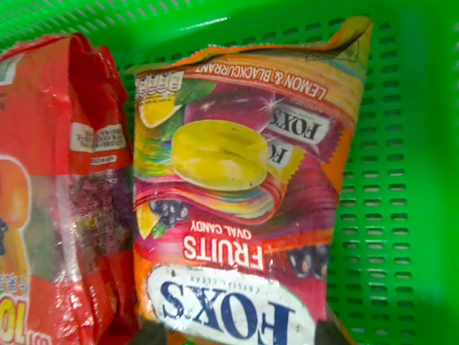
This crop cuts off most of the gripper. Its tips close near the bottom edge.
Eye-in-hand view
Q: How much space is there between your fingertips and the red bag at (16,193) (mm)? Roughly is fine.
A: 138 millimeters.
Q: tcp to the orange-yellow bag at (235,174) along the approach axis, how far
In mm, please. Roughly is fine.
A: 56 millimeters.
Q: How much do I need to move up or down, in my own frame, to center the gripper on the orange-yellow bag at (235,174) (mm)? Roughly is fine.
A: 23 millimeters up.
Q: By how much, and which way, is the orange-yellow bag at (235,174) off to the side of the gripper (mm)? Roughly is fine.
A: 3 millimeters to the left.
